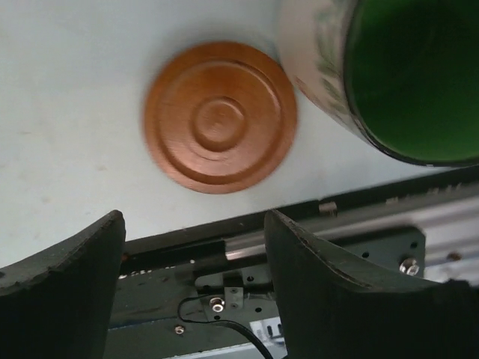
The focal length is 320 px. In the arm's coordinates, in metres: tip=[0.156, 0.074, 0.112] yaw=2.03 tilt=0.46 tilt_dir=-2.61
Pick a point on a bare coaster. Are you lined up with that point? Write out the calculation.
Bare coaster: pixel (221, 115)
Spot straight below the gripper: (199, 150)
Error right in the picture ~ 0.016 m
Error up in the picture ~ 0.026 m
Picture right, in the arm's axes = (cos(yaw), sin(yaw)) = (cos(2.03), sin(2.03)) = (-0.443, 0.896)
Picture up, in the arm's axes = (-sin(yaw), cos(yaw)) = (-0.896, -0.443)
Move = error right * picture right + error up * picture up = 0.016 * (-0.443, 0.896) + 0.026 * (-0.896, -0.443) = (-0.030, 0.003) m
New position = tip + move = (0.156, 0.074) + (-0.030, 0.003) = (0.126, 0.077) m
Length of the move = sqrt((-0.030)**2 + 0.003**2) = 0.030 m
Lined up (within 0.02 m)? 0.030 >= 0.02, so no
